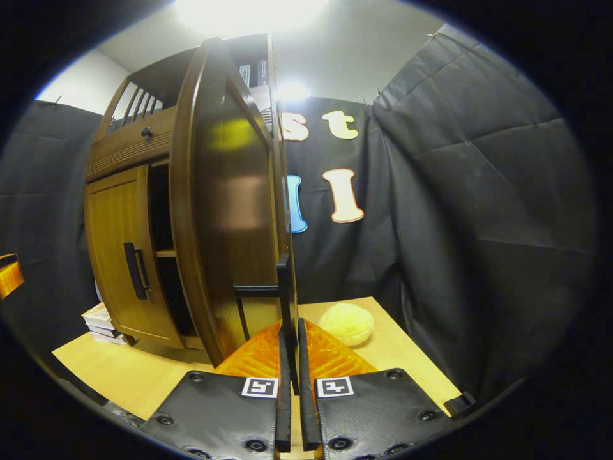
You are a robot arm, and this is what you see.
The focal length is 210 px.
Question: Pixel (454, 223) — depth? Roughly is fine.
Answer: 594 mm

Question: From where the camera sits, does pixel (358, 177) lie nearer than pixel (335, 359)?
Answer: nope

Question: Please tell me the depth of pixel (298, 166) as seen from the camera. Roughly is fine.
Answer: 1035 mm

Question: From the camera, how far is pixel (320, 271)? Roughly is fine.
Answer: 1057 mm

Question: Estimate how far from the lens pixel (287, 152) is. Roughly is fine.
Answer: 1032 mm

